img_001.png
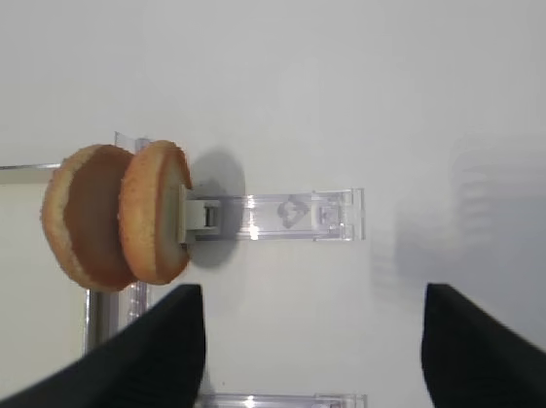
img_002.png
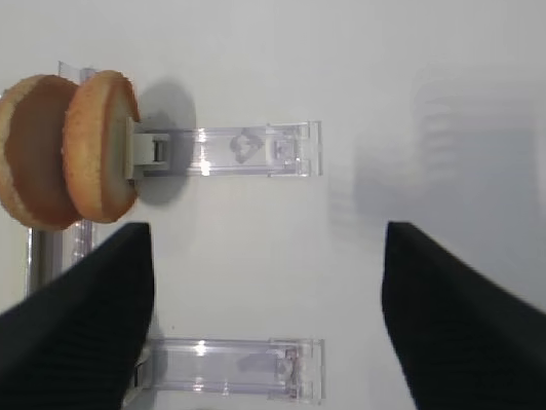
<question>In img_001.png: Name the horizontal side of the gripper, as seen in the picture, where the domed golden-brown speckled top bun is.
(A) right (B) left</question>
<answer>(B)</answer>
